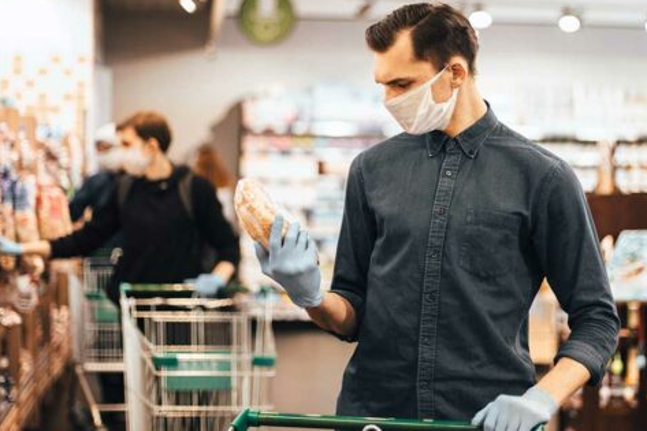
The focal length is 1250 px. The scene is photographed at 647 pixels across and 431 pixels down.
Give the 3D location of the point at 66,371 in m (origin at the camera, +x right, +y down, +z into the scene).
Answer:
(-1.96, 1.19, 9.58)

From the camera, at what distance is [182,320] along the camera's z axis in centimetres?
498

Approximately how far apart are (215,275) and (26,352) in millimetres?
2380

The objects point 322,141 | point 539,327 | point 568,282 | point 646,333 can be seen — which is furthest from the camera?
point 322,141

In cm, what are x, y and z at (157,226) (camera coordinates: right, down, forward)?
(-72, 5, 546)

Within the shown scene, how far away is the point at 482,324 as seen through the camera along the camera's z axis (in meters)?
2.46

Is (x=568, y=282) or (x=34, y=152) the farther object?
(x=34, y=152)

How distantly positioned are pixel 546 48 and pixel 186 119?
438cm

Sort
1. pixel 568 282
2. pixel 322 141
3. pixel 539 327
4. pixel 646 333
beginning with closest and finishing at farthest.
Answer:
pixel 568 282 → pixel 646 333 → pixel 539 327 → pixel 322 141

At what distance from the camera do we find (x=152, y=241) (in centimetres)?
547

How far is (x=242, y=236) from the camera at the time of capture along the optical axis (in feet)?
45.4

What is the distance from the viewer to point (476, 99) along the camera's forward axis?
8.55ft

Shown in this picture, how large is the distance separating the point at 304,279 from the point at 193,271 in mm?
3305

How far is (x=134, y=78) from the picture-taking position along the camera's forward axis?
14.6 m

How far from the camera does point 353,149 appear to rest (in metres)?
14.1

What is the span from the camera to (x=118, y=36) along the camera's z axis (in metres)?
14.5

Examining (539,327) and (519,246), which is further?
(539,327)

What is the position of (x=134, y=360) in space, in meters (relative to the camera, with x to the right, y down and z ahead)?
(-0.69, 0.53, 4.57)

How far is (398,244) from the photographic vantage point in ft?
8.29

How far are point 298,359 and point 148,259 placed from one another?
5.49 metres

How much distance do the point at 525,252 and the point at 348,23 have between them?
40.6ft

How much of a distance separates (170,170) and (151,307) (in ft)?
2.07

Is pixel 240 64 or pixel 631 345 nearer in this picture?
pixel 631 345
